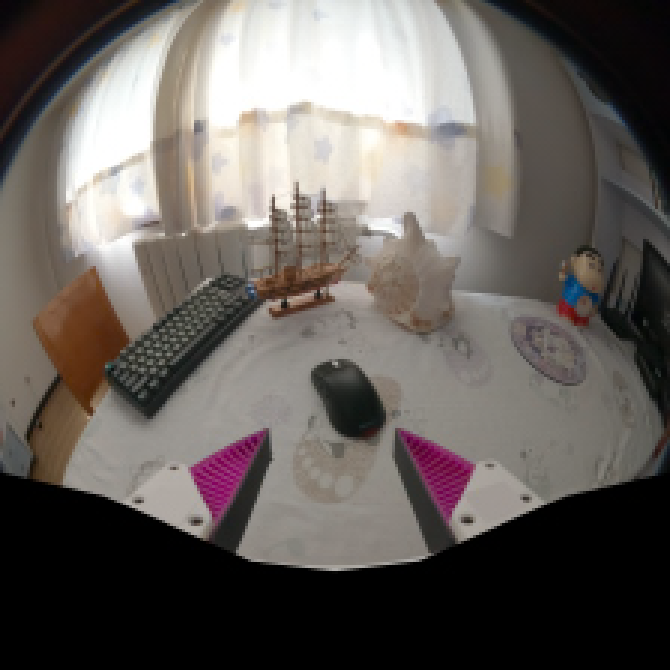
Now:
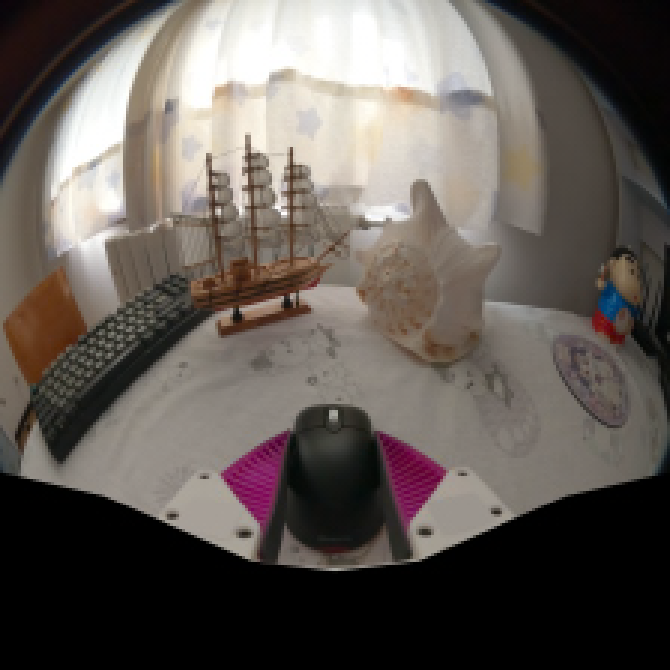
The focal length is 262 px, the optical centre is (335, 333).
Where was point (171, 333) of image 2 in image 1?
[238, 316]
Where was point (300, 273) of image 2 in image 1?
[328, 275]
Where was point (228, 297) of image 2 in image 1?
[284, 291]
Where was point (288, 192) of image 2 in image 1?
[321, 221]
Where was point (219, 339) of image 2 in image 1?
[273, 320]
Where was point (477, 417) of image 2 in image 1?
[445, 363]
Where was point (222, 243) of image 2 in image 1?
[280, 256]
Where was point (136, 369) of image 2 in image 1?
[215, 341]
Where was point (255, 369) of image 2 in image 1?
[304, 337]
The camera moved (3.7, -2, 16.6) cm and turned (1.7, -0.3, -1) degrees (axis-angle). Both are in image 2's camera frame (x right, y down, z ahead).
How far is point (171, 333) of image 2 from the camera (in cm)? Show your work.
Match in image 1: (238, 316)
Lens distortion: too large to triangulate
Depth ~ 28.7 cm
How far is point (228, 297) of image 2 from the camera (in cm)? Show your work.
Match in image 1: (284, 291)
Lens distortion: too large to triangulate
Depth ~ 28.9 cm
